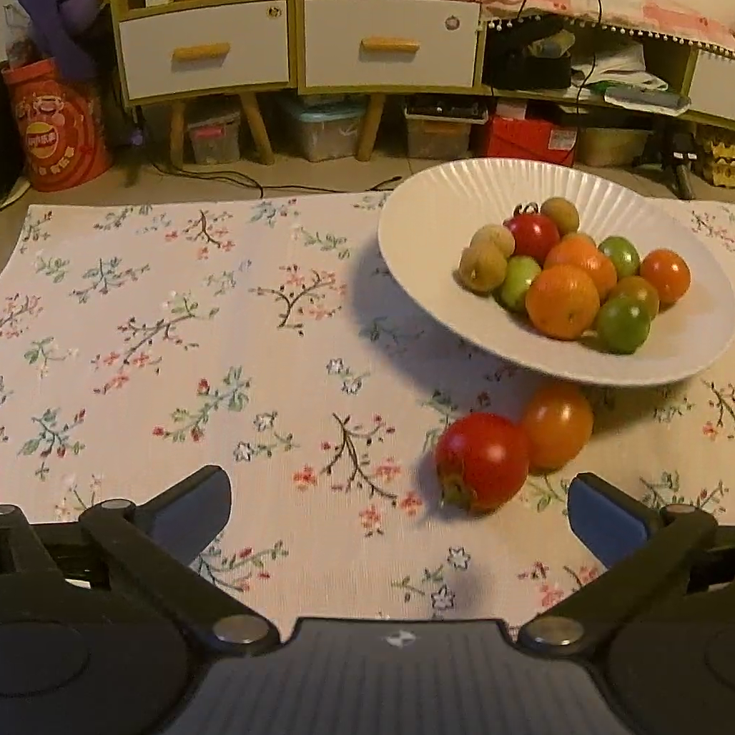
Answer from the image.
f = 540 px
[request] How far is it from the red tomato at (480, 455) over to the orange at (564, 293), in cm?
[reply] 9.5 cm
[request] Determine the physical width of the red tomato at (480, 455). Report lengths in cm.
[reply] 3.7 cm
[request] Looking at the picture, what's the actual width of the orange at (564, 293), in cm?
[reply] 3.5 cm
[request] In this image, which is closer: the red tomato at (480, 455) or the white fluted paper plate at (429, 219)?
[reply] the red tomato
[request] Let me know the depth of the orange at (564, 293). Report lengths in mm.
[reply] 243 mm
